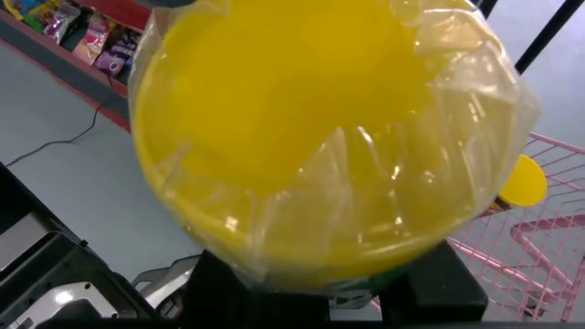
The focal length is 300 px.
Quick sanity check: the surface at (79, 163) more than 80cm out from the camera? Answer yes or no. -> yes
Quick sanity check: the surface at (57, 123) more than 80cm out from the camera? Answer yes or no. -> yes
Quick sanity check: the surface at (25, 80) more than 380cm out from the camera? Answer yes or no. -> no
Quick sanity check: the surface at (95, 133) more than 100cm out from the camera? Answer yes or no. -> yes
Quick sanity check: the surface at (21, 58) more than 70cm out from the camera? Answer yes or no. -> yes
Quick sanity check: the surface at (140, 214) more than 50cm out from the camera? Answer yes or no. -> yes
